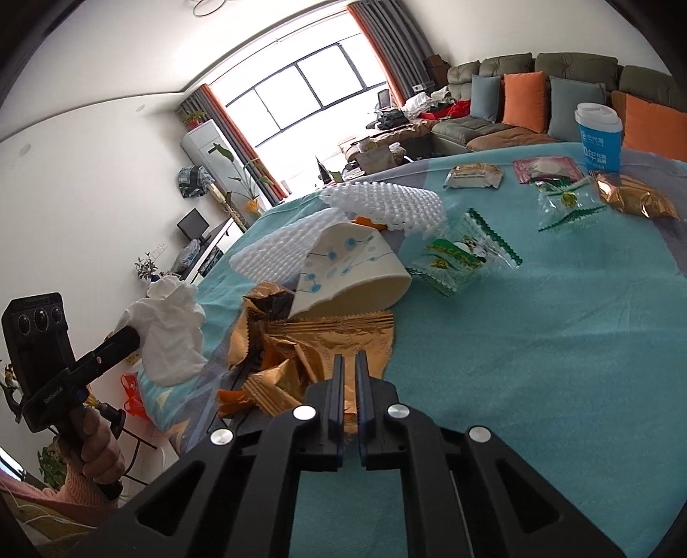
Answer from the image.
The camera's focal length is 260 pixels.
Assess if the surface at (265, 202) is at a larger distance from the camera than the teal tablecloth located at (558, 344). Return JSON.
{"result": true}
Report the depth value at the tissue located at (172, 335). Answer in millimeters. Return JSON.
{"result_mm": 149}
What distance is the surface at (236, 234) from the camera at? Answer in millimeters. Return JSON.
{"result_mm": 2846}
